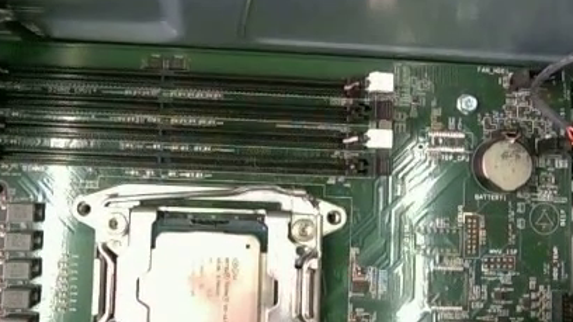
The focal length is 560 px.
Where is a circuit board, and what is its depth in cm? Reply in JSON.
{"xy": [457, 284], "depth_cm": 21.5}
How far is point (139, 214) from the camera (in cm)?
20.2
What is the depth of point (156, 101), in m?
0.210
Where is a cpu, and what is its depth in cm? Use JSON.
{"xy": [205, 287], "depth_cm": 20.1}
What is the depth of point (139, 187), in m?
0.208
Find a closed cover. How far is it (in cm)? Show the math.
Pixel: (122, 274)
Endpoints: (95, 284), (319, 290)
Apparent size = √((319 − 95)² + (290 − 284)²) = 224 px
Physical size ≈ 8.2 cm
Depth = focal length × physical size ÷ apparent size = 560 × 8.2 ÷ 224 = 20.5 cm
